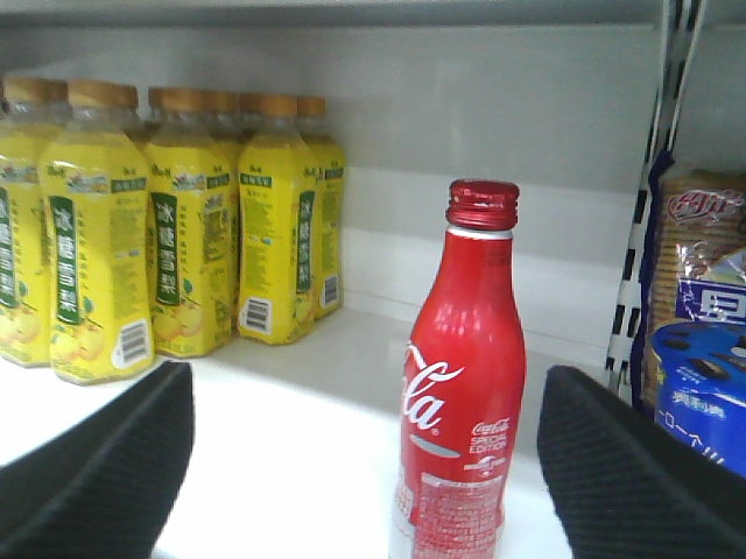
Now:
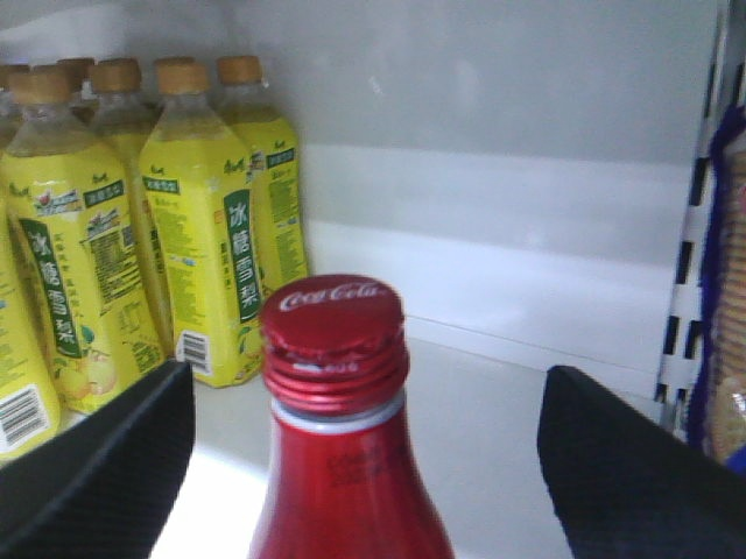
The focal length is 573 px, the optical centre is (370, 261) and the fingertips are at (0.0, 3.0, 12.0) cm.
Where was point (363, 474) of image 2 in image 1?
[495, 262]
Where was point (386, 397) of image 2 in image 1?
[508, 226]
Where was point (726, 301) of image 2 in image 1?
[658, 275]
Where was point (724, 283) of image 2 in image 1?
[657, 263]
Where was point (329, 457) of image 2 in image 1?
[481, 250]
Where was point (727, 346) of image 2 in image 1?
[658, 304]
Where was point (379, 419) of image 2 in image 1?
[504, 236]
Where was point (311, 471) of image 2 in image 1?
[471, 258]
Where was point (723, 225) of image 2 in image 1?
[656, 228]
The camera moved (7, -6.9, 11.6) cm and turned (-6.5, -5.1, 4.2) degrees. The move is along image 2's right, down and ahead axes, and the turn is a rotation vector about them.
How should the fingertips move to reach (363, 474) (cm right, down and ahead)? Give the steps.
Match in image 1: (495, 262)
Lens distortion: small
With the camera's turn undone = (495, 262) rotated by (6.5, 5.1, -4.2) degrees = (548, 185)
Parallax in y = 185 - 474 = -289 px
Pixels from centre = 185 - 261 = -76 px
Depth = (focal length * move down - pixels from centre * move ahead) / parallax = (573 * (-6.9) - (-76) * 11.6) / (-289) = (-3953.7 - (-881.6)) / (-289) = -3072.1 / (-289) = 10.6 cm
Right of the camera = (x - centre x) * depth / focal length = (363 - 370) * 10.6 / 573 = -0.1 cm
Down from the camera = (y - centre y) * depth / focal length = (474 - 261) * 10.6 / 573 = 3.9 cm
Offset = (right, down, depth) - fingertips = (-0.1, 3.9, 10.6) - (0.0, 3.0, 12.0) = (-0.1, 0.9, -1.4) cm
Would closing now pinch that exact spot? yes
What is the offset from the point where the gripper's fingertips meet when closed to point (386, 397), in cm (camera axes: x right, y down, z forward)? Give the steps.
Match in image 1: (508, 226)
Lens distortion: small
With the camera's turn undone = (508, 226) rotated by (6.5, 5.1, -4.2) degrees = (560, 146)
Parallax in y = 146 - 397 = -251 px
Pixels from centre = 146 - 261 = -115 px
Depth = (focal length * move down - pixels from centre * move ahead) / parallax = (573 * (-6.9) - (-115) * 11.6) / (-251) = (-3953.7 - (-1334)) / (-251) = -2619.7 / (-251) = 10.4 cm
Right of the camera = (x - centre x) * depth / focal length = (386 - 370) * 10.4 / 573 = 0.3 cm
Down from the camera = (y - centre y) * depth / focal length = (397 - 261) * 10.4 / 573 = 2.5 cm
Offset = (right, down, depth) - fingertips = (0.3, 2.5, 10.4) - (0.0, 3.0, 12.0) = (0.3, -0.5, -1.6) cm
Would closing now pinch that exact spot? maybe
